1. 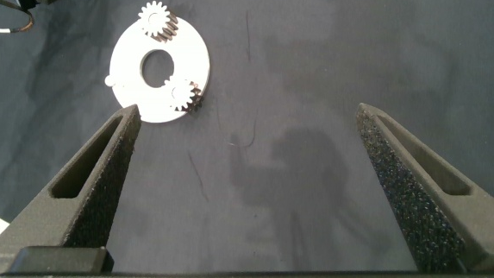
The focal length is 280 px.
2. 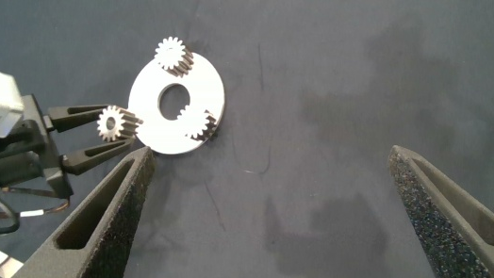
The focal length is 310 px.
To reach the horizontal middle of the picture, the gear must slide right.
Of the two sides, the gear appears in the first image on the left.
